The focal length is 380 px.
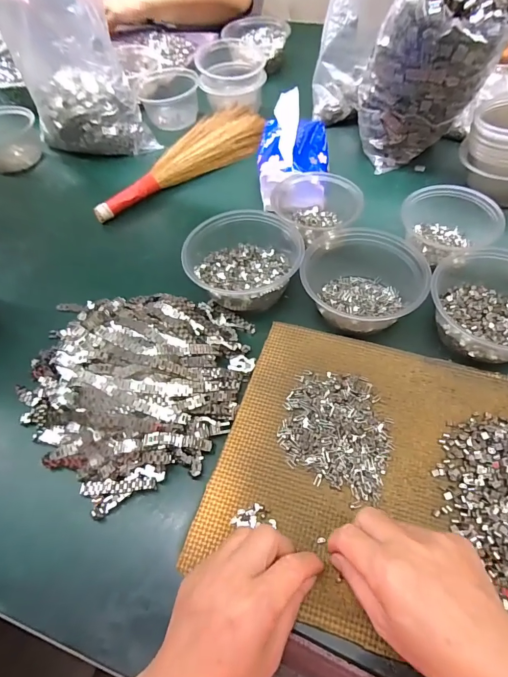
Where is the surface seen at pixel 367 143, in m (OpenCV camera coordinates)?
(0.181, -0.306, 0.606)

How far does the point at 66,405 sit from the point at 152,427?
0.090m

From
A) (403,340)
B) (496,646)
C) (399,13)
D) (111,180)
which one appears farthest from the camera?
(111,180)

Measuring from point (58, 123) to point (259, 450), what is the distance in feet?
1.918

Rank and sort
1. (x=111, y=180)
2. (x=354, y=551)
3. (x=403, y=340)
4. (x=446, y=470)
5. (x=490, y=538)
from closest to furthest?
1. (x=354, y=551)
2. (x=490, y=538)
3. (x=446, y=470)
4. (x=403, y=340)
5. (x=111, y=180)

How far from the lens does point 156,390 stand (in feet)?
1.157

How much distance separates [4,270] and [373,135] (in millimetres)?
565

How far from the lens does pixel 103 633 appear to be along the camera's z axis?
0.283 meters

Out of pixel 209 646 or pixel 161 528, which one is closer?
pixel 209 646

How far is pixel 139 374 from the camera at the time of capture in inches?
14.16

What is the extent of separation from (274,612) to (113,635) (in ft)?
0.464

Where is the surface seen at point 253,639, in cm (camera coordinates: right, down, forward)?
(0.0, 18.0, 21.7)

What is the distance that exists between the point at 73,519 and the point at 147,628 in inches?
4.48

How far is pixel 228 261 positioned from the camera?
489 millimetres

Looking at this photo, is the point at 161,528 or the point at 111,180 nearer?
the point at 161,528

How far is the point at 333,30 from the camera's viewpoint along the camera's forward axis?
0.625m

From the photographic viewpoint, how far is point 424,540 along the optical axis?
0.234m

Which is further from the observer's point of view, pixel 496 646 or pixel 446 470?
pixel 446 470

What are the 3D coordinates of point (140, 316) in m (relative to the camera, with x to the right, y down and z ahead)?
(-0.118, -0.022, 0.405)

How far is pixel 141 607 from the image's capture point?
296 mm

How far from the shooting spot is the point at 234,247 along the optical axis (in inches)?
19.46

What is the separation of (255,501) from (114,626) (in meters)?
0.140

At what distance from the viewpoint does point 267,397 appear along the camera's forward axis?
0.385 metres
